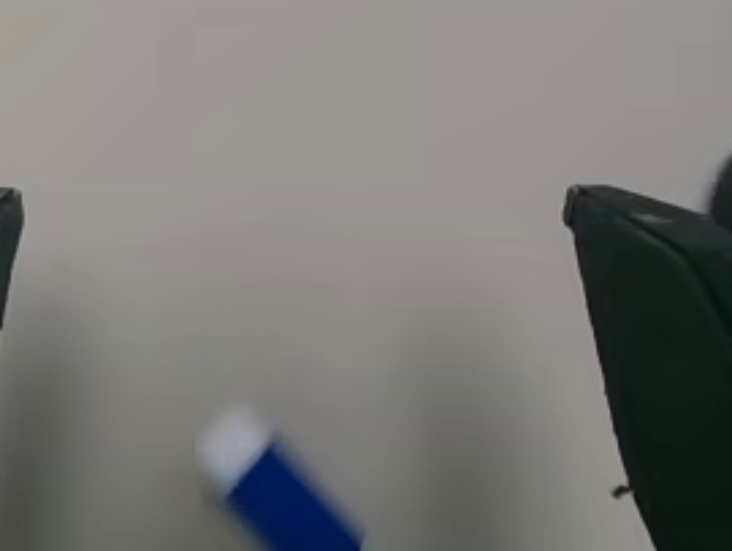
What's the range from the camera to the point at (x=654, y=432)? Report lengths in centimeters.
11.0 centimeters.
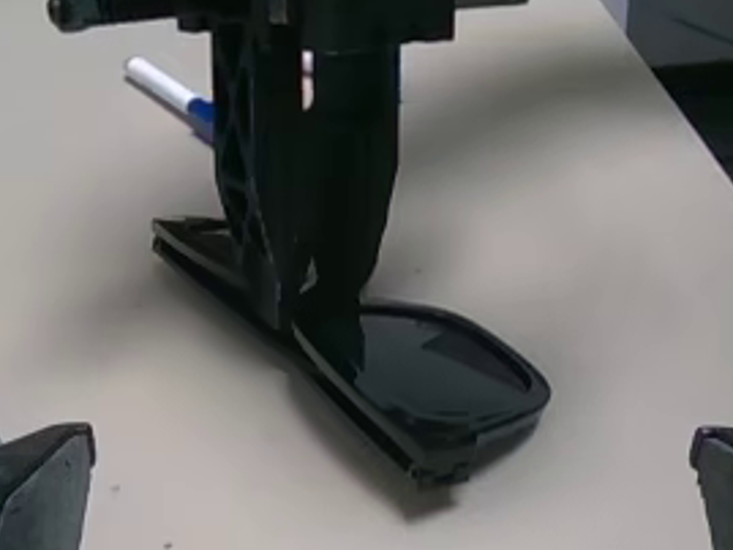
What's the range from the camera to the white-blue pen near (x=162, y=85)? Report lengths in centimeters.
45.8 centimeters.
